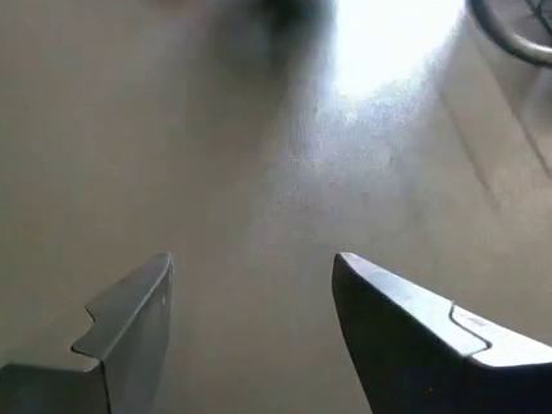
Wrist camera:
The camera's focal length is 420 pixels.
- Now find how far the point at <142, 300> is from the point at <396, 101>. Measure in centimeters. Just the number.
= 21.1
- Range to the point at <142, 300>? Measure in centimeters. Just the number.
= 7.5
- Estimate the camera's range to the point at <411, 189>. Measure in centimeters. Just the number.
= 21.7
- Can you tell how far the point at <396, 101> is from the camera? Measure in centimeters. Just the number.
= 24.8
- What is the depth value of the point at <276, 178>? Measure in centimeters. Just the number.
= 19.9
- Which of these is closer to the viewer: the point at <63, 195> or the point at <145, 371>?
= point at <145, 371>
